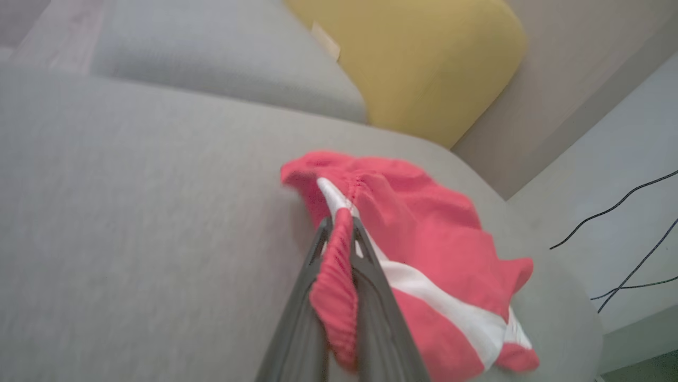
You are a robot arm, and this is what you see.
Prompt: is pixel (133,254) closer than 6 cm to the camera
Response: no

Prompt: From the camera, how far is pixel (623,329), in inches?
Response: 26.3

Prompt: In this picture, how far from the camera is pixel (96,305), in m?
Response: 0.118

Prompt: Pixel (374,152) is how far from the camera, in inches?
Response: 14.7

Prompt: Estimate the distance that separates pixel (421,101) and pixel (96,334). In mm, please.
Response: 694

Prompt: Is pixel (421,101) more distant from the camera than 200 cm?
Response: no

